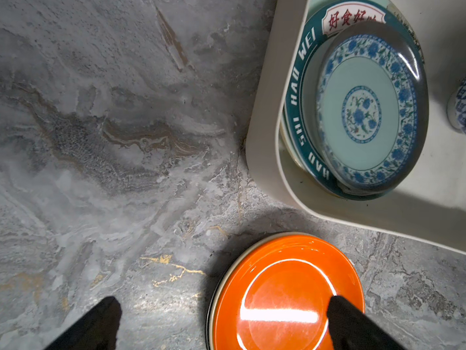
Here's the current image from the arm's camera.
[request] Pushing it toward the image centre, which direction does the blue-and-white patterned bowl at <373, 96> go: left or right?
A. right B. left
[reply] B. left
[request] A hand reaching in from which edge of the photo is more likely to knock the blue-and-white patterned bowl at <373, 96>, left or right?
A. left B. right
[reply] B. right
